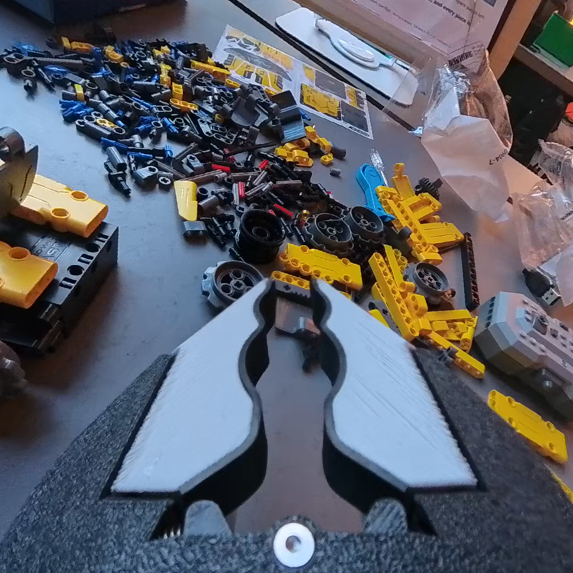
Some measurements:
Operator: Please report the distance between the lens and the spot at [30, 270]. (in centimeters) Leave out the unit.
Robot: 13.8
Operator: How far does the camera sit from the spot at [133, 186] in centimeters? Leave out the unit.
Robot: 23.9
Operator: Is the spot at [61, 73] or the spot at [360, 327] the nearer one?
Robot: spot at [360, 327]
